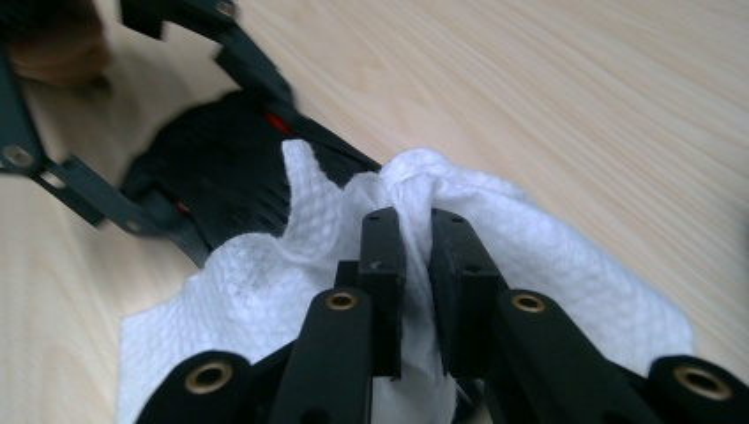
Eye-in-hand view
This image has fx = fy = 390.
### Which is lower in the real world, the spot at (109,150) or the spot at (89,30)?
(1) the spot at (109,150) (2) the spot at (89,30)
1

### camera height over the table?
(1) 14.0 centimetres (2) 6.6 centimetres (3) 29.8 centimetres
1

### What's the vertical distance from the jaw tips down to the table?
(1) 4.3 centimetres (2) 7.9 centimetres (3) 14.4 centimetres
1

